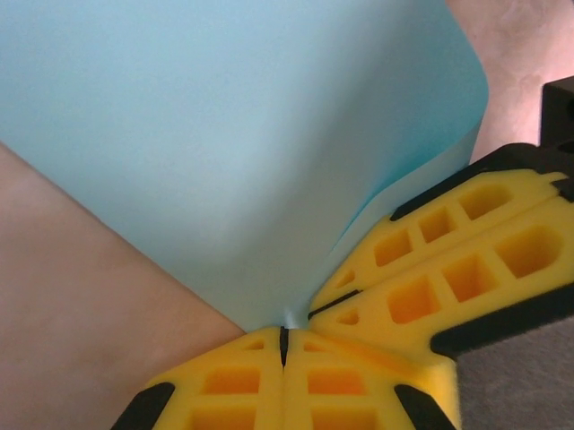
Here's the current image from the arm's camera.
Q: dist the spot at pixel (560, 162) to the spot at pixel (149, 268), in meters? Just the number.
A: 0.090
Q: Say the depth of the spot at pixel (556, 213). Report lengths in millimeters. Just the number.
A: 66
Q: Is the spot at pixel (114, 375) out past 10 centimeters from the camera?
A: no
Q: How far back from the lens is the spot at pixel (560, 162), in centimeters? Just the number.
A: 7.6
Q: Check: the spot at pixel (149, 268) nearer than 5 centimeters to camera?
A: no
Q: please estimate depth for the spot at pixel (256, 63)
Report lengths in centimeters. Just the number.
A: 7.2
